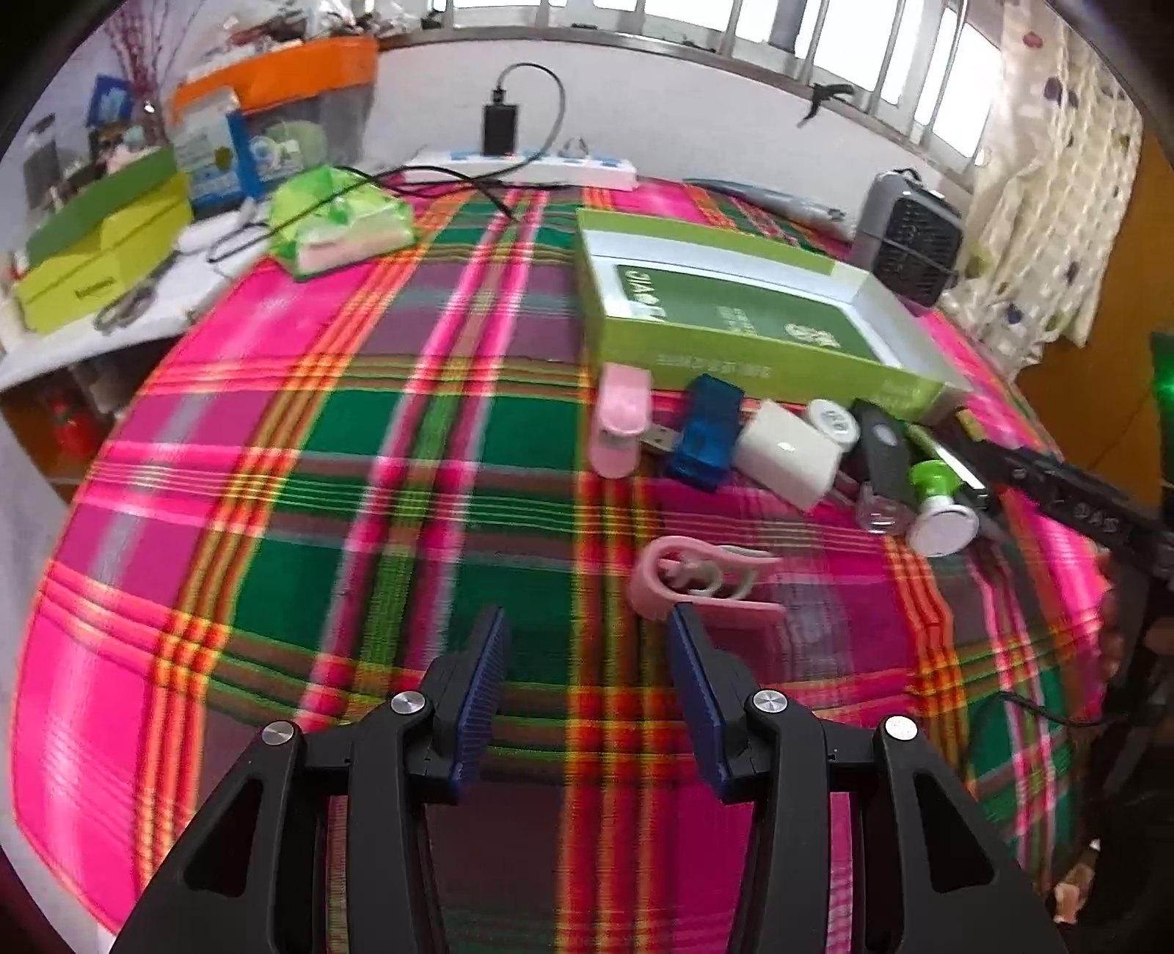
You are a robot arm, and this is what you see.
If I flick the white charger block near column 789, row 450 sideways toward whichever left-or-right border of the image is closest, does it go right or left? right
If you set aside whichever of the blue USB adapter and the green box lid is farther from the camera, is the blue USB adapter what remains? yes
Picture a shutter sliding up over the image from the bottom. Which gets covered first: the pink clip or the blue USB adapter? the pink clip
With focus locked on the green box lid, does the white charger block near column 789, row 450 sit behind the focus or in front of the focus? in front of the focus
